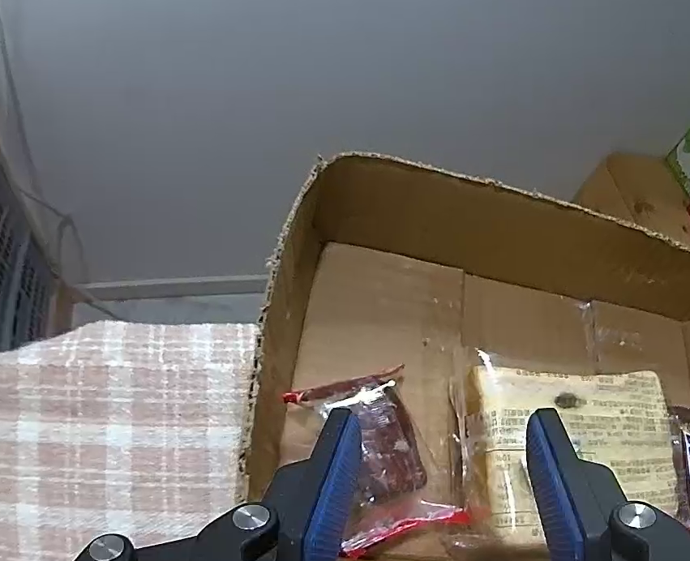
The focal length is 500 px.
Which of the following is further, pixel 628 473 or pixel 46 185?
pixel 46 185

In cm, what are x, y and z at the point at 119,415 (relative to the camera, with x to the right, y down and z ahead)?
(-10.4, 5.8, 20.3)

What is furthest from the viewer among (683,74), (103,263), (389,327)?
(103,263)

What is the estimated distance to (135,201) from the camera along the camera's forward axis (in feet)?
2.370

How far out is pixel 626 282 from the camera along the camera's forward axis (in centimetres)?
25.3

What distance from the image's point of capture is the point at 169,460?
198 mm

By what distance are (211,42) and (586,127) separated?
22.39 inches

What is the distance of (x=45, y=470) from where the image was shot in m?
0.183

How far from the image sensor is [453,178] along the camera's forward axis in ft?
0.722

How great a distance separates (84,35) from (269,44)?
0.737 feet

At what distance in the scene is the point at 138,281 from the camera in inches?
35.71

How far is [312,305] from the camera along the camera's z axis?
24.0 centimetres

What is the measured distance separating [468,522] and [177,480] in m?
0.122

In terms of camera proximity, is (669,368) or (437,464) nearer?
(437,464)

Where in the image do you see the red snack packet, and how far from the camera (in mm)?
(383, 444), 177 mm

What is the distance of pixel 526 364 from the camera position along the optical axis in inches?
9.51

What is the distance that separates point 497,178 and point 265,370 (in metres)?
0.711

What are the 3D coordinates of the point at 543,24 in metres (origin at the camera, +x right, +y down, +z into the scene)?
(0.233, -0.325, 0.530)
